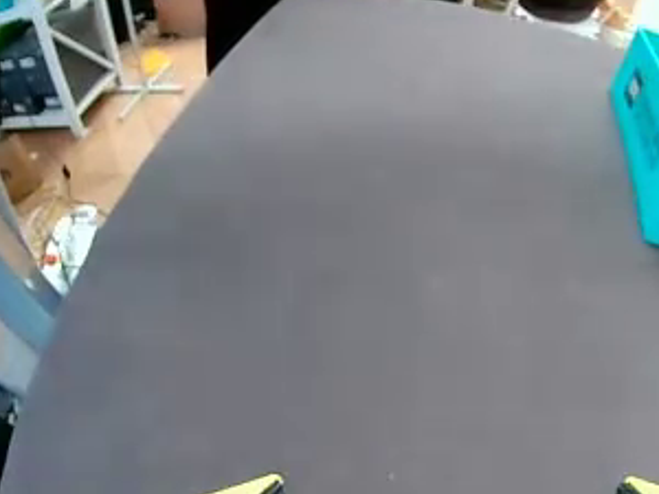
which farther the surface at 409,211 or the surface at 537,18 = surface at 537,18
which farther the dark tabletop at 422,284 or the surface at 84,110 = surface at 84,110
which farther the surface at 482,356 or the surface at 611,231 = surface at 611,231
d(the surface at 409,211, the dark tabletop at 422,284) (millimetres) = 94
